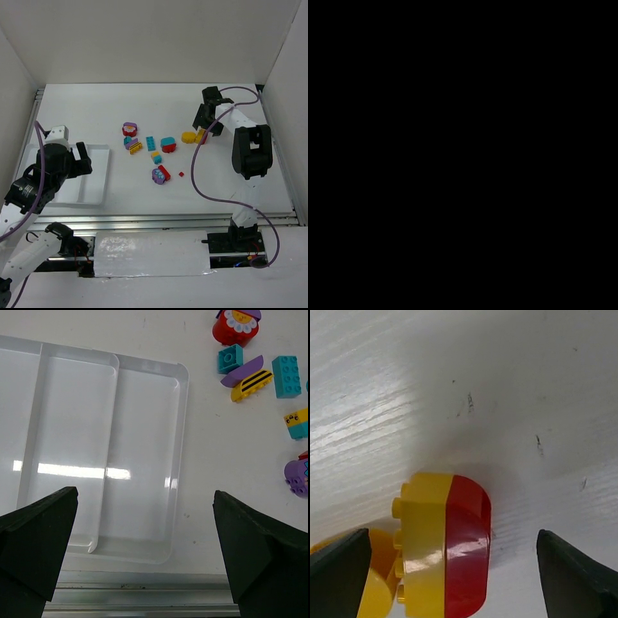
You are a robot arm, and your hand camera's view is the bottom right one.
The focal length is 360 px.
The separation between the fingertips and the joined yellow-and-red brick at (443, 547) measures 0.6 centimetres.
